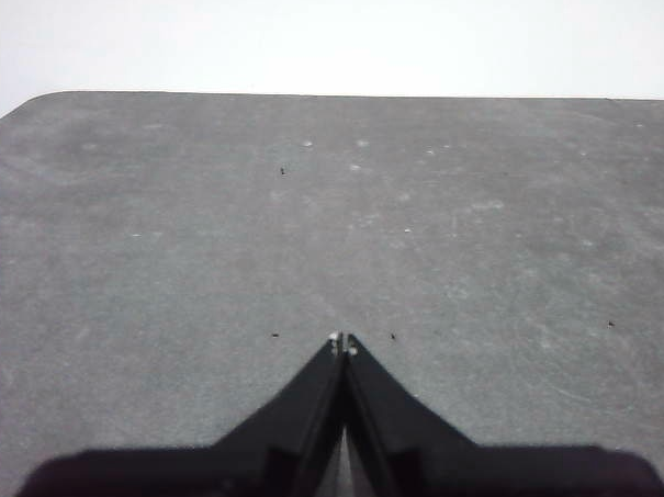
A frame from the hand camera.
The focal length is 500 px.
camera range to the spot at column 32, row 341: 297 mm
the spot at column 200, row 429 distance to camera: 249 mm
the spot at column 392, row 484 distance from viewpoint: 71 mm
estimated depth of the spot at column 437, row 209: 452 mm
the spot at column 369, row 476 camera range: 89 mm
